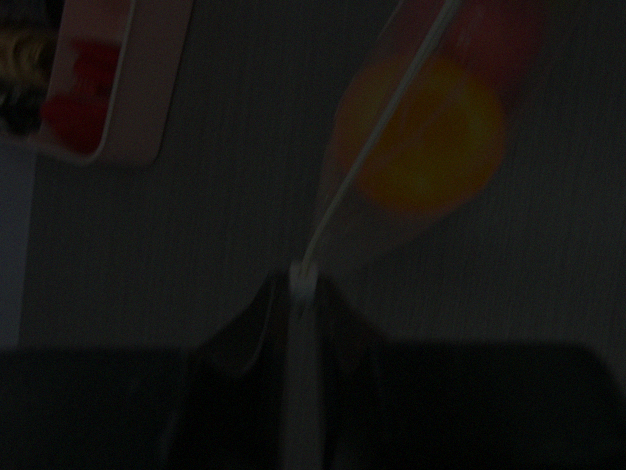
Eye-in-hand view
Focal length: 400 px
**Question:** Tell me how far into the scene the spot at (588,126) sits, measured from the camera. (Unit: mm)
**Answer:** about 296 millimetres

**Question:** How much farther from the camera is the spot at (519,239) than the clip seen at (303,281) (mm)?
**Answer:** about 179 millimetres

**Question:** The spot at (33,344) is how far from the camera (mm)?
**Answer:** about 527 millimetres

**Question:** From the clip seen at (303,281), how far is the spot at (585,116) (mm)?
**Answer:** about 286 millimetres

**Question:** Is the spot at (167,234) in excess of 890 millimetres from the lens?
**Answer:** no

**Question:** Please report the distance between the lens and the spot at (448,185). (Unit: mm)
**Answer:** about 185 millimetres

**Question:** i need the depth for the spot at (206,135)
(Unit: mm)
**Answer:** about 425 millimetres

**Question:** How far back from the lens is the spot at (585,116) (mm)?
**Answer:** about 297 millimetres

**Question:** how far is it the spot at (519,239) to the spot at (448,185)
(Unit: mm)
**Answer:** about 165 millimetres

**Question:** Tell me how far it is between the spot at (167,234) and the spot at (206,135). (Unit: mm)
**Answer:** about 120 millimetres

